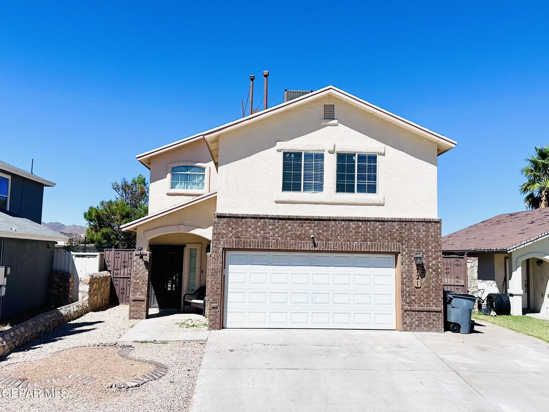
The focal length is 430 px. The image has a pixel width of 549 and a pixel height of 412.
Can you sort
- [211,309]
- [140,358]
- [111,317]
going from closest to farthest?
[140,358] → [211,309] → [111,317]

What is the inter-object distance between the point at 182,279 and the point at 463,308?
1036cm

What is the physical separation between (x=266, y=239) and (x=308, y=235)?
125cm

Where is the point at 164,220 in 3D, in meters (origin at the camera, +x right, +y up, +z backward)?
(-3.78, -0.51, -14.68)

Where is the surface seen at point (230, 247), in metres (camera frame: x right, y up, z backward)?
(-1.29, -1.20, -12.44)

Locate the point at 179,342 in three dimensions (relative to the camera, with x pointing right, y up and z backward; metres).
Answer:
(-2.43, -3.49, -10.86)

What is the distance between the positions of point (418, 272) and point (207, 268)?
625 cm

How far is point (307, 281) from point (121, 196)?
24.8 meters

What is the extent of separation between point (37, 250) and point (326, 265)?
428 inches

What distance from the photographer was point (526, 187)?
26625 millimetres

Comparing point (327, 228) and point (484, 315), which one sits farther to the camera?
point (484, 315)

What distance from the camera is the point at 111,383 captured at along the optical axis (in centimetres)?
749

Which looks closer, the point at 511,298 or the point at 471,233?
the point at 511,298

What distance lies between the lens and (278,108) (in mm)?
12633

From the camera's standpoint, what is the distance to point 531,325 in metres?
14.6

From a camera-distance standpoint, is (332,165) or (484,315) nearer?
(332,165)

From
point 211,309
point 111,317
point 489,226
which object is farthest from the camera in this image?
point 489,226

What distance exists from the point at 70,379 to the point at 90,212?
25076 mm

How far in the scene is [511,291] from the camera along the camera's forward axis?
16953 millimetres

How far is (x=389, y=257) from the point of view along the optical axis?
12820 mm

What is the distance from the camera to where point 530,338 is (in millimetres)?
12219

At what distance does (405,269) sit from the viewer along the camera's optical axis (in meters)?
12.5

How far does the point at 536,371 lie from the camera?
9055 mm
